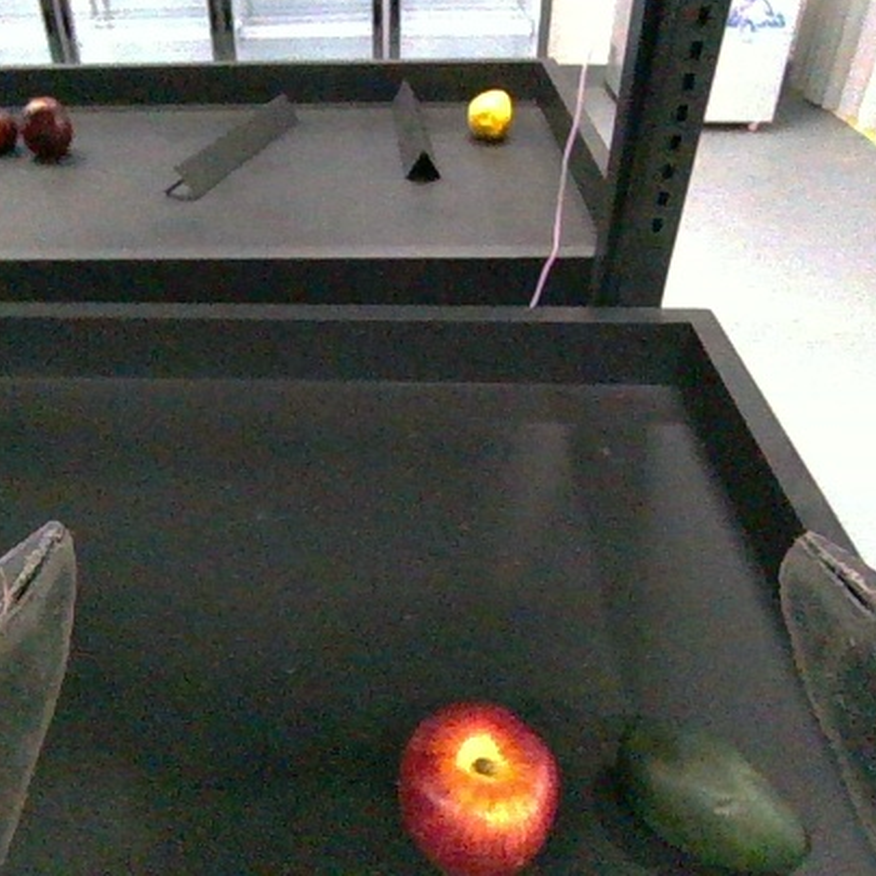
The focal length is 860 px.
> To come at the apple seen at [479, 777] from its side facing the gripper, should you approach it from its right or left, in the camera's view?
left
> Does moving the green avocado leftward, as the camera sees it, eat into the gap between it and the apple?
yes
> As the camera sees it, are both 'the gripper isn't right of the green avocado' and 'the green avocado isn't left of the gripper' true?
yes
